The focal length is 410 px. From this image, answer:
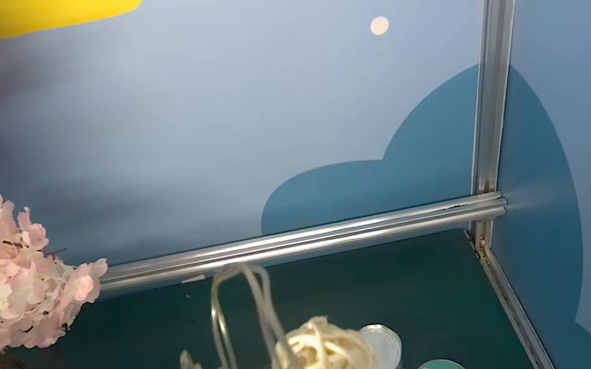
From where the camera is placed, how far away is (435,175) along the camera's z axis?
0.71 meters

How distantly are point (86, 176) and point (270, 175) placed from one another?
12.12 inches

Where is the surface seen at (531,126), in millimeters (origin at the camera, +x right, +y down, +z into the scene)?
(314, -72, 532)

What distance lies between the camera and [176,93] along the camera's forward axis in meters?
0.64

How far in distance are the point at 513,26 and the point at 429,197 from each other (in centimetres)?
29.9

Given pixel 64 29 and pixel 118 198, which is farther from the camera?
pixel 118 198

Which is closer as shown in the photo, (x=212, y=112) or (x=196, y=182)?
(x=212, y=112)

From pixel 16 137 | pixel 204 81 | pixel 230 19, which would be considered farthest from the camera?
pixel 16 137

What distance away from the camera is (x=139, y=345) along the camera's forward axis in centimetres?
76.5

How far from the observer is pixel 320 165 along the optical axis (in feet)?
2.31

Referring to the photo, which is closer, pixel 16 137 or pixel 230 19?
pixel 230 19

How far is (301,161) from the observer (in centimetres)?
70.0

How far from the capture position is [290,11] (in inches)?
22.40

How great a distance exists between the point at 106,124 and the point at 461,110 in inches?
21.98

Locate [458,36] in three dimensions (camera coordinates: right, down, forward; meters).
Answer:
(0.234, -0.197, 0.579)

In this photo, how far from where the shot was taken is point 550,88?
0.47m

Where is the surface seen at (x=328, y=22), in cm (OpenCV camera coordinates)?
(4.8, -21.0, 57.4)

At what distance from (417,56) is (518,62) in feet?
0.45

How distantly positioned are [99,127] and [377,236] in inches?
19.47

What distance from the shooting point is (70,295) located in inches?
17.92

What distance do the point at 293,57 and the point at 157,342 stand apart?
529 mm

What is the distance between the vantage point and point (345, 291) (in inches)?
29.87

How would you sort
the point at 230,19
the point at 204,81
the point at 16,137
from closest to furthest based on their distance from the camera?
the point at 230,19 → the point at 204,81 → the point at 16,137
